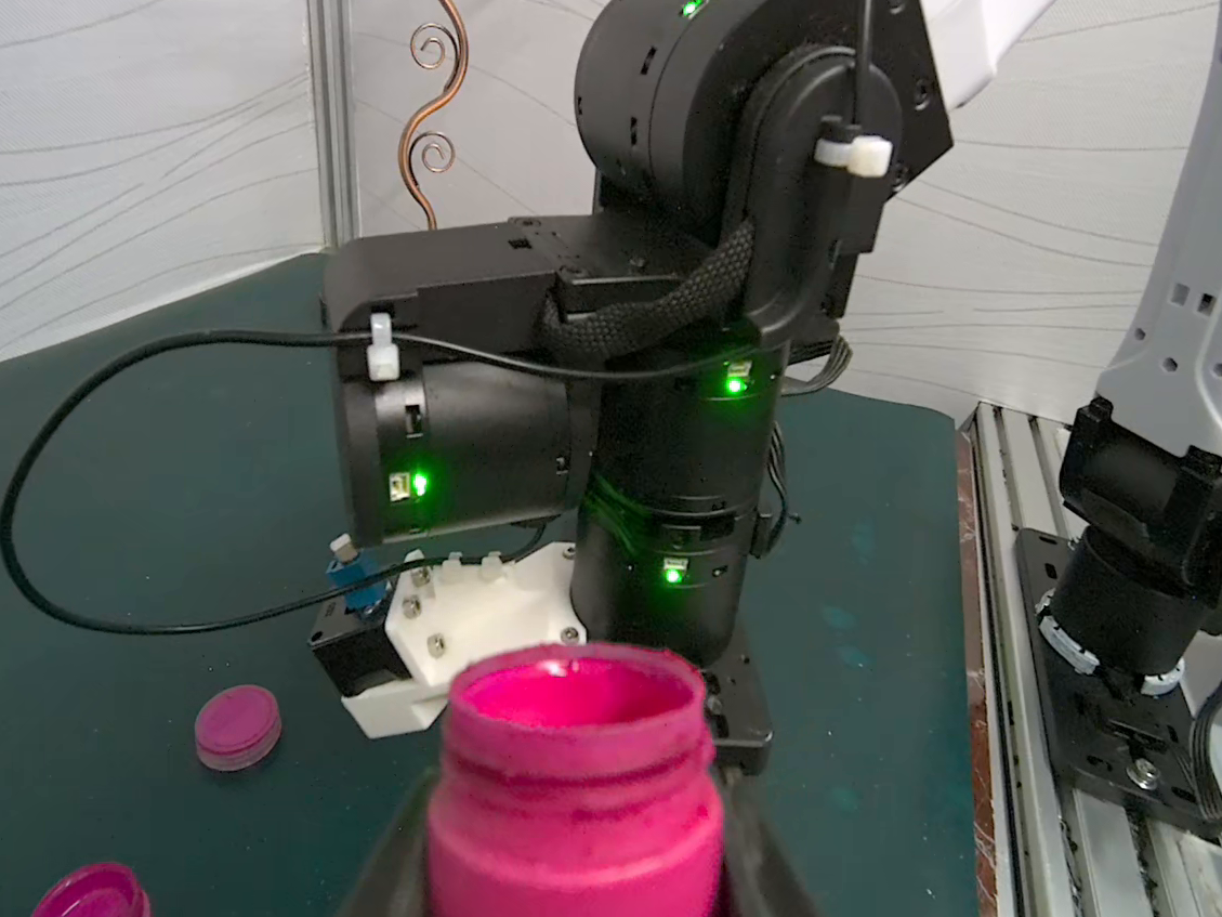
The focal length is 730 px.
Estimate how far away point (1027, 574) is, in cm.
45.9
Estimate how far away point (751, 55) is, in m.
0.162
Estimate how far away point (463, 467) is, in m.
0.180
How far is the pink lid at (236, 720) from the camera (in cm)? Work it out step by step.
True span ≈ 3.3 cm
Endpoints: (231, 688), (244, 768)
Span in pixels = √((244 - 231)² + (768 - 688)²) = 81 px
Distance = focal length × true span / span in pixels = 730 × 3.3 / 81 = 29.7 cm
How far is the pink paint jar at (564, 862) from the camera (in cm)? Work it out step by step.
True span ≈ 3.1 cm
Endpoints: (426, 862), (721, 862)
Span in pixels = 721 - 426 = 295 px
Distance = focal length × true span / span in pixels = 730 × 3.1 / 295 = 7.7 cm
